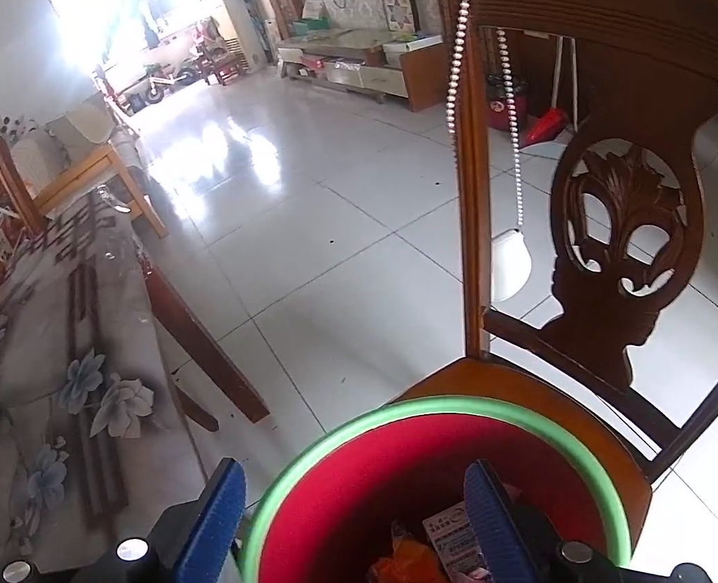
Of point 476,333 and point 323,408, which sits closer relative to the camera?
point 476,333

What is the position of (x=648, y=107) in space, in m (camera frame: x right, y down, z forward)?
(0.238, -0.166, 0.271)

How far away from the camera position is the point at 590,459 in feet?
0.725

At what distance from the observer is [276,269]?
61.84 inches

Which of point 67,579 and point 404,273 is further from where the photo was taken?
point 404,273

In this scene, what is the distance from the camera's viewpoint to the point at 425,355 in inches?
45.05

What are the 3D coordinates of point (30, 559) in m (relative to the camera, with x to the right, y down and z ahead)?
(-0.234, 0.175, 0.183)

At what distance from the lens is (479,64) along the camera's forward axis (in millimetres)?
371

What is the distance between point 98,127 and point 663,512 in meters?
3.795

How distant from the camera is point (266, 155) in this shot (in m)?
2.381

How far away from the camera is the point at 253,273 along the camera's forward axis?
159.0 cm

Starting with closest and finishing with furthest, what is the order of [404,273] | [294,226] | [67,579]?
[67,579], [404,273], [294,226]

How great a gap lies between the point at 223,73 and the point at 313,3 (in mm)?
1634

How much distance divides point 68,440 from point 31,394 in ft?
0.345

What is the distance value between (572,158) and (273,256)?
1.386 m

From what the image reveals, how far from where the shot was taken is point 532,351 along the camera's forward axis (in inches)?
20.73

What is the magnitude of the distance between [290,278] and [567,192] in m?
1.222

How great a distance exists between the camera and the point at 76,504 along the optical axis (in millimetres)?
209

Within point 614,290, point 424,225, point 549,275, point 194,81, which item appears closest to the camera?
point 614,290

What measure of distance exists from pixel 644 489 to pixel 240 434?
0.998 metres

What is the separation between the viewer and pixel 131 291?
1.255ft

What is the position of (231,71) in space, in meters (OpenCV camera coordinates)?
(-1.434, -2.621, 4.312)

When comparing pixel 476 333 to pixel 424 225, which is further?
pixel 424 225
